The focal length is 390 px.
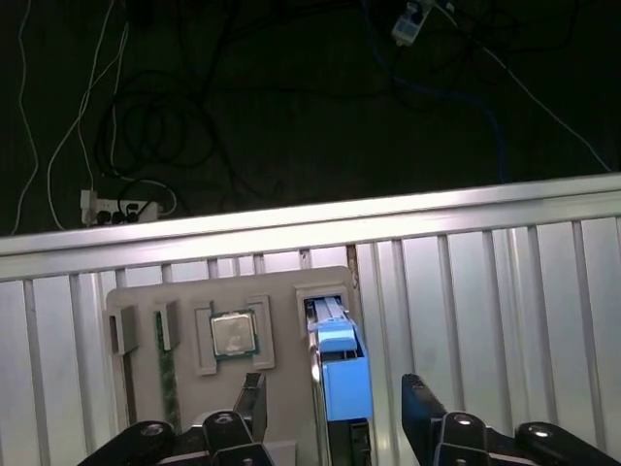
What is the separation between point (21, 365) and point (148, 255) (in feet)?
0.472

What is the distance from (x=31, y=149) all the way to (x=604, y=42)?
70.99 inches

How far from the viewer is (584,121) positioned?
1.177 meters

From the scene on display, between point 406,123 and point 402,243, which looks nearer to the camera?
point 402,243

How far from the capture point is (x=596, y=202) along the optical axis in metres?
0.334

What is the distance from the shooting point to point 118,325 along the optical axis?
29.7 cm

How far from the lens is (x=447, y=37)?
1.165m

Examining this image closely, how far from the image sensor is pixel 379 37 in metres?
1.162

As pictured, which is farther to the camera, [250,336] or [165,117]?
[165,117]

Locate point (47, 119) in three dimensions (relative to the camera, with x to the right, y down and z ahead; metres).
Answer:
(-0.813, -0.365, 1.171)

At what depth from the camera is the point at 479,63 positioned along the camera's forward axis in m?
1.168

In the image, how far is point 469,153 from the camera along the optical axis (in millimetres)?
1170

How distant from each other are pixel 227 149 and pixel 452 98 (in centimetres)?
70.5

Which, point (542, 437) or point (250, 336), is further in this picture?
point (250, 336)

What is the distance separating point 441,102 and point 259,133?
0.562 metres

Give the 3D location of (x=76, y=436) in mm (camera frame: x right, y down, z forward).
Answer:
(-201, 170, 326)

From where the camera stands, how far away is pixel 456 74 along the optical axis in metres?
1.168

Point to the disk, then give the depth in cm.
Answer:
[344, 373], 17.0 cm
